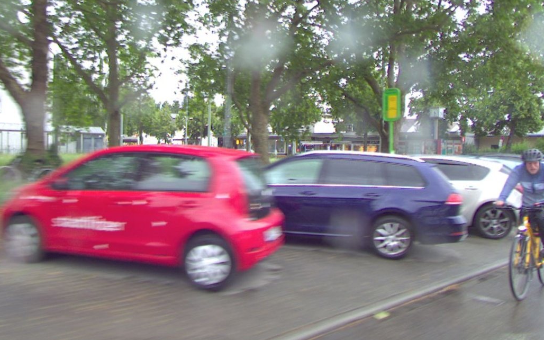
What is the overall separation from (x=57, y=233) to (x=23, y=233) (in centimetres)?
49

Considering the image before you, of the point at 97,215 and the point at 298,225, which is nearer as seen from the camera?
the point at 97,215

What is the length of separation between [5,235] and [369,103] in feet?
83.3

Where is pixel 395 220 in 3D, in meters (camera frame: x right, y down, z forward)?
(1.73, 0.69, 7.98)

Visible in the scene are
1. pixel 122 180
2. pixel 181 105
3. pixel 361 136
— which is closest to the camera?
pixel 122 180

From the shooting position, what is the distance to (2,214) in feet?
19.9

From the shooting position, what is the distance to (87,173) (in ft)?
19.6

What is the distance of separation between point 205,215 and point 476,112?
59.8 metres

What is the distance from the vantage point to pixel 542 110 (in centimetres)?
5810

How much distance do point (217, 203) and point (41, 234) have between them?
226 centimetres

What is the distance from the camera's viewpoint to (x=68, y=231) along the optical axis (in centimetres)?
585

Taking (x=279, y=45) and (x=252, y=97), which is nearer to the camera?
(x=279, y=45)

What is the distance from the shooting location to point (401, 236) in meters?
8.01

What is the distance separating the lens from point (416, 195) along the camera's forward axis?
26.1 feet

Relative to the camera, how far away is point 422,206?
792 cm

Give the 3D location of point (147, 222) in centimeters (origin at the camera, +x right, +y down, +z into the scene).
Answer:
(-136, 55, 562)

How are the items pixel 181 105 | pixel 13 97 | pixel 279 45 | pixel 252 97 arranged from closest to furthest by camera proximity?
pixel 13 97 < pixel 279 45 < pixel 252 97 < pixel 181 105

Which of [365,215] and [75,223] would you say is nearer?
[75,223]

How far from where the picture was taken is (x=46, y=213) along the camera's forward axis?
19.4 ft

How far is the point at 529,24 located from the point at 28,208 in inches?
955

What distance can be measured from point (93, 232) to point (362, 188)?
4.03 metres

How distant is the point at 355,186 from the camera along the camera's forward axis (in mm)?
8066

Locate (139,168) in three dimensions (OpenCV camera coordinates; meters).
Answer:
(-1.48, -0.02, 5.73)
